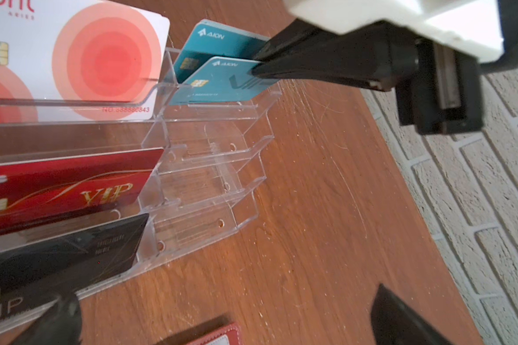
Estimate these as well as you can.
Prompt: For someone standing behind the camera and facing the same way, is the black VIP card at (0, 284) to their left or right of the teal credit card at (214, 38)?
Options: right | left
Response: left

Prompt: When the black VIP card at (0, 284) and the teal credit card at (214, 38) are slid together sideways, which edge of the black VIP card at (0, 284) makes contact, left or right?
Options: left | right
Response: right

Prompt: Reading the photo as a north-up map, which of the black VIP card at (0, 284) or the teal credit card at (214, 38) would you reach first when walking in from its southern edge?
Options: the teal credit card | the black VIP card
Response: the black VIP card

